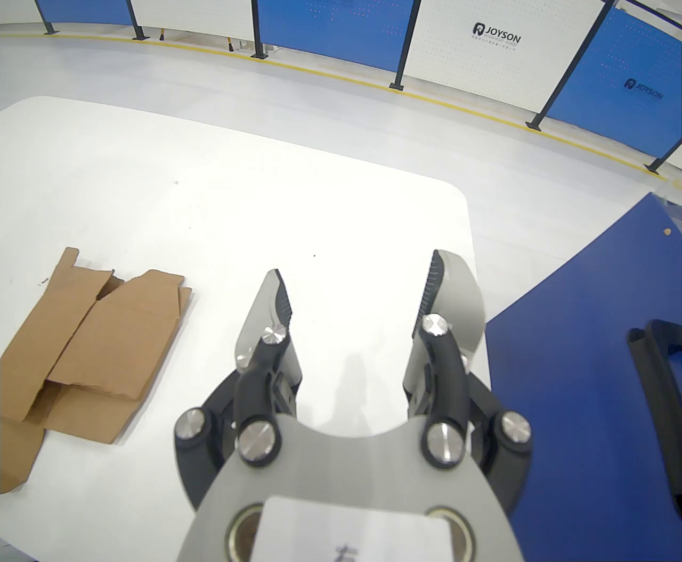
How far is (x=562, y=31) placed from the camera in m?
1.943

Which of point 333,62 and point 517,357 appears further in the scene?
point 333,62

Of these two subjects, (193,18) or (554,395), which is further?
(193,18)

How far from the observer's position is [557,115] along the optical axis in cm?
247.5

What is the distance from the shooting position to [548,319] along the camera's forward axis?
11.86 inches

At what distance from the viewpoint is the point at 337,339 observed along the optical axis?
0.281 metres

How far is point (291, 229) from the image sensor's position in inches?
14.42

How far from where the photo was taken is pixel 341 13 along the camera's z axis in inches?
87.96

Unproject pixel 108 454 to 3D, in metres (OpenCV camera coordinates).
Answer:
(-0.204, 0.156, 0.185)

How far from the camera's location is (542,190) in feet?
6.343

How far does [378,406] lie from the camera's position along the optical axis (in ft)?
0.810

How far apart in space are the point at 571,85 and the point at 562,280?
3.103 metres

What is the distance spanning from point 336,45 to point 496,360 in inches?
126.21

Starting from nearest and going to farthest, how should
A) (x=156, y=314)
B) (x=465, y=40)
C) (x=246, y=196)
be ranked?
(x=156, y=314), (x=246, y=196), (x=465, y=40)

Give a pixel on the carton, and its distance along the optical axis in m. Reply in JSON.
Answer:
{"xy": [91, 340], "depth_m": 0.211}

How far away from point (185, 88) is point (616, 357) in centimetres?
293.2

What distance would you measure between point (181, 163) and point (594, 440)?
62.9cm

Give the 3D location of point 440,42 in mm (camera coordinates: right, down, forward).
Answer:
(783, -2029, 2237)
